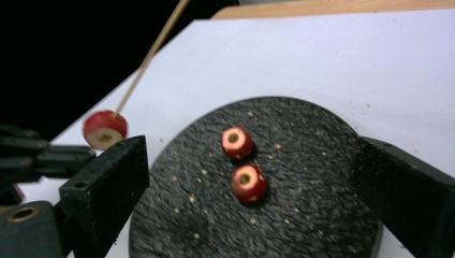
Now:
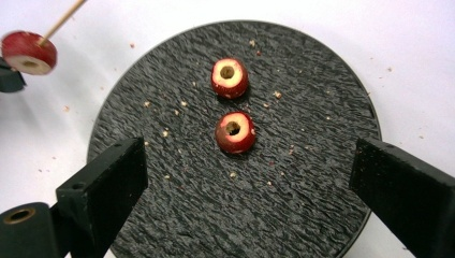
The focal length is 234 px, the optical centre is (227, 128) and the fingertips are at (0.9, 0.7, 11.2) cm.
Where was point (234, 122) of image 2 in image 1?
[244, 174]
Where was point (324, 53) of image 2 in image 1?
[307, 106]
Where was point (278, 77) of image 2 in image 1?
[276, 134]
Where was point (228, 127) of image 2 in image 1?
[241, 180]
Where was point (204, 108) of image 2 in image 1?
[221, 171]
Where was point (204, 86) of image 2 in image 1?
[219, 155]
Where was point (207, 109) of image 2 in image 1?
[224, 171]
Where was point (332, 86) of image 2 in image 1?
[320, 128]
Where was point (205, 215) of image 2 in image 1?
out of view
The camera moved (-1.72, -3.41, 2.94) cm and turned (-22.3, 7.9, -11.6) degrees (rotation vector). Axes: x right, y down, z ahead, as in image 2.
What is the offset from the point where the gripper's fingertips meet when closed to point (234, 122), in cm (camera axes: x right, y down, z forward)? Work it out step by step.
Match in image 1: (244, 174)
Lens distortion: small
Without the rotation = (244, 174) rotated by (22.3, -7.9, 11.6) degrees = (211, 81)
Parallax in y = 81 - 122 = -41 px
Pixels from centre = 81 - 128 = -47 px
Depth = (focal length × move down - pixels from centre × move ahead) / parallax = (234 × (-3.41) - (-47) × 2.94) / (-41) = (-797.94 - (-138.18)) / (-41) = -659.76 / (-41) = 16.1 cm
Right of the camera = (x - centre x) × depth / focal length = (234 - 227) × 16.1 / 234 = 0.5 cm
Down from the camera = (y - centre y) × depth / focal length = (122 - 128) × 16.1 / 234 = -0.4 cm
From the fingertips = (right, down, depth) - fingertips = (0.5, -0.4, 16.1) - (0.9, 0.7, 11.2) = (-0.4, -1.1, 4.9) cm
Between the fingers? no
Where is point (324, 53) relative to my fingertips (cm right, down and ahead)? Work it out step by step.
Match in image 1: (307, 106)
Lens distortion: small
Without the rotation = (307, 106) rotated by (22.3, -7.9, 11.6) degrees = (291, 24)
Parallax in x = 291 - 324 = -33 px
Pixels from centre = 291 - 227 = 64 px
Depth = (focal length × move right - pixels from centre × move ahead) / parallax = (234 × (-1.72) - 64 × 2.94) / (-33) = (-402.48 - 188.16) / (-33) = -590.64 / (-33) = 17.9 cm
Right of the camera = (x - centre x) × depth / focal length = (324 - 227) × 17.9 / 234 = 7.4 cm
Down from the camera = (y - centre y) × depth / focal length = (53 - 128) × 17.9 / 234 = -5.7 cm
From the fingertips = (right, down, depth) - fingertips = (7.4, -5.7, 17.9) - (0.9, 0.7, 11.2) = (6.5, -6.4, 6.7) cm
Between the fingers? no
